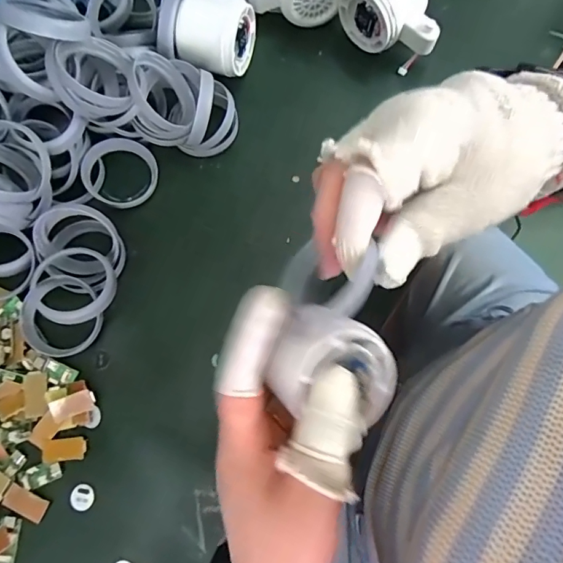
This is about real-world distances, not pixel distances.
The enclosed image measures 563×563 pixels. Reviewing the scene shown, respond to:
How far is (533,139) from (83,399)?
32.1 centimetres

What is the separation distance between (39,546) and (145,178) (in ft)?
0.939

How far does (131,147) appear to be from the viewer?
0.383 meters

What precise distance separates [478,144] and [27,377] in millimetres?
330

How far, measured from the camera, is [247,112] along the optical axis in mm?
395

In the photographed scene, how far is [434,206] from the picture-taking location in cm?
21.1

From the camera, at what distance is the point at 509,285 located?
1.596 feet

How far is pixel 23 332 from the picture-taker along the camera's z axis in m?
0.334

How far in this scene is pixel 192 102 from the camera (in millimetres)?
378

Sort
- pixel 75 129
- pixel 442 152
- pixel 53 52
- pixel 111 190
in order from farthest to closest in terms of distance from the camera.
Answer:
pixel 111 190 → pixel 75 129 → pixel 53 52 → pixel 442 152

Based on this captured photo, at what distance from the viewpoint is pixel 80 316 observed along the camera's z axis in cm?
32.6

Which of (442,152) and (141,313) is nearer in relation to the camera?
(442,152)

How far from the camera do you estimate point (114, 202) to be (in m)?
0.378

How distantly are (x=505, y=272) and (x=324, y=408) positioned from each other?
376 millimetres

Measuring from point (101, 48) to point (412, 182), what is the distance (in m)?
0.276

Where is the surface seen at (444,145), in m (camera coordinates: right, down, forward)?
(0.072, -0.060, 0.201)

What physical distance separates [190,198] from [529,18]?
1.141 ft

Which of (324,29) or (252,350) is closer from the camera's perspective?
(252,350)

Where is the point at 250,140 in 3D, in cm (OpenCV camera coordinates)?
(-2.7, -12.2, 39.0)

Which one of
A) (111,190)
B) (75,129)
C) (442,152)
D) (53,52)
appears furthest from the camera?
(111,190)

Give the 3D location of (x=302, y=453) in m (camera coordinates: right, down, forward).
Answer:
(0.009, 0.075, 0.198)

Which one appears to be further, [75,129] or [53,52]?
[75,129]

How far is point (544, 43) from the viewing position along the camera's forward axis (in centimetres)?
40.4
